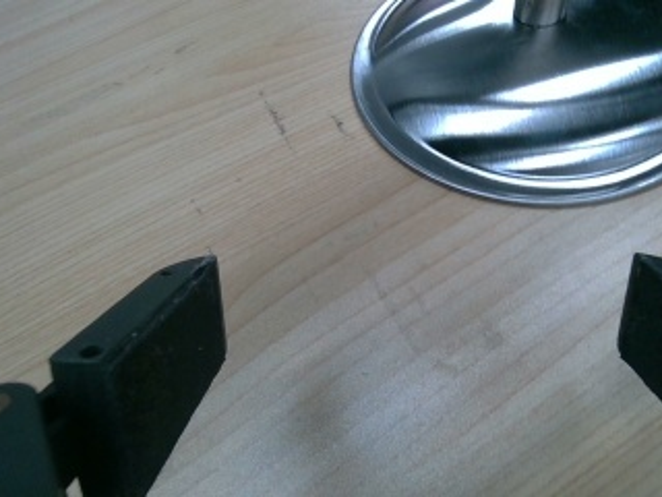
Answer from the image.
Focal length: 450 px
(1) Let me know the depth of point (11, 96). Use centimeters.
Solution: 23.5 cm
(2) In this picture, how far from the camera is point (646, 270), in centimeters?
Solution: 7.8 cm
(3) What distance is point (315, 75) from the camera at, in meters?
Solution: 0.198 m
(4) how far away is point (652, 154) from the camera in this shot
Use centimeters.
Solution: 14.1 cm
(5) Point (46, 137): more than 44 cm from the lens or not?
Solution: No
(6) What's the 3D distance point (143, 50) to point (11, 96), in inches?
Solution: 2.7 in
